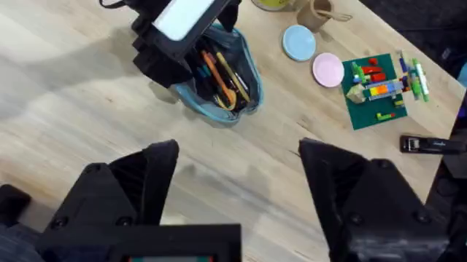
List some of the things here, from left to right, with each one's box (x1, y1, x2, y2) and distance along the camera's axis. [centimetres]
- blue pencil pouch: [172, 24, 263, 124]; 49.5 cm
- light blue round lid: [282, 25, 316, 62]; 58.6 cm
- pink round lid: [312, 53, 344, 87]; 60.3 cm
- green lego baseplate: [341, 54, 407, 130]; 61.9 cm
- colorful lego build: [342, 52, 429, 130]; 55.1 cm
- black stapler: [400, 135, 467, 155]; 62.3 cm

